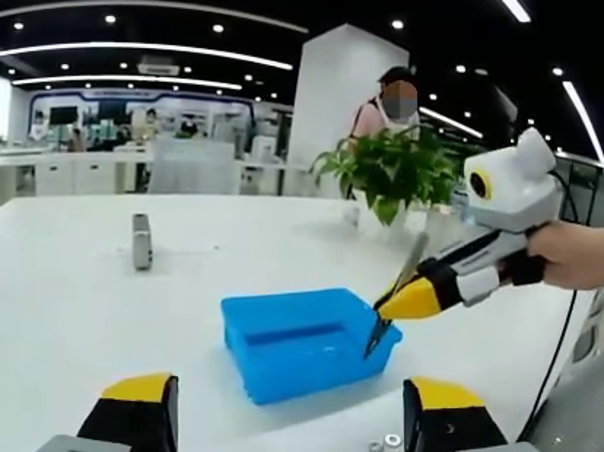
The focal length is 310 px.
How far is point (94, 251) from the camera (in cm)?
50.3
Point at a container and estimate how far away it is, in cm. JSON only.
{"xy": [301, 346], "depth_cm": 34.3}
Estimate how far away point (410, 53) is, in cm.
317.2
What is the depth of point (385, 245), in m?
0.795
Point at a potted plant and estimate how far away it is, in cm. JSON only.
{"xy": [394, 165], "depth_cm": 68.8}
